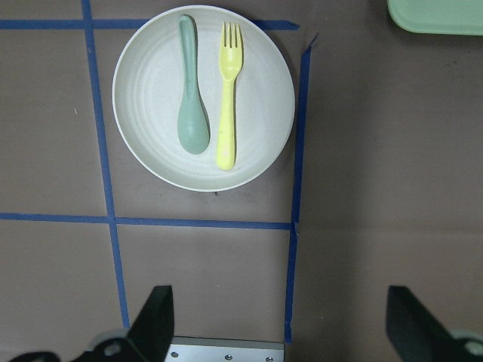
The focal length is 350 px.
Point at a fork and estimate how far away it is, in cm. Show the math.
Location: (232, 43)
Opposite edges: (228, 170), (231, 23)
Apparent size = √((231 - 228)² + (170 - 23)²) = 147 px
True size ≈ 16.3 cm
Distance = focal length × true size / apparent size = 350 × 16.3 / 147 = 38.8 cm
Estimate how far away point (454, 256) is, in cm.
46.5
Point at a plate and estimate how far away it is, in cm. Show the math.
Location: (148, 75)
Opposite edges: (112, 98), (293, 98)
Apparent size = 293 - 112 = 181 px
True size ≈ 20.2 cm
Distance = focal length × true size / apparent size = 350 × 20.2 / 181 = 39.1 cm
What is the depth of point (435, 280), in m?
0.478
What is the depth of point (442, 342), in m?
0.101
